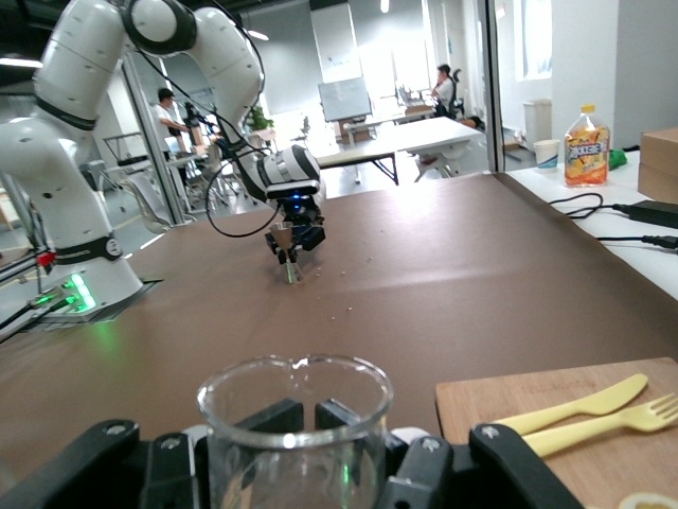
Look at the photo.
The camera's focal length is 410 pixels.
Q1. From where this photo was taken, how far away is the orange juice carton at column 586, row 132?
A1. 101.2 centimetres

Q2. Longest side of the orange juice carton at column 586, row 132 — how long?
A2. 16.9 centimetres

